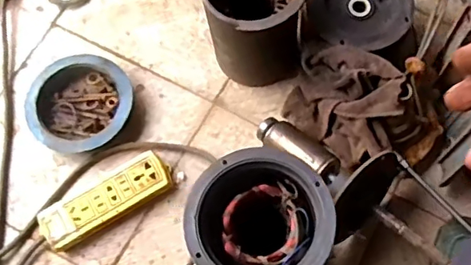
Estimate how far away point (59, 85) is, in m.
0.786
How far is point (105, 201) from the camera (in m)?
0.743
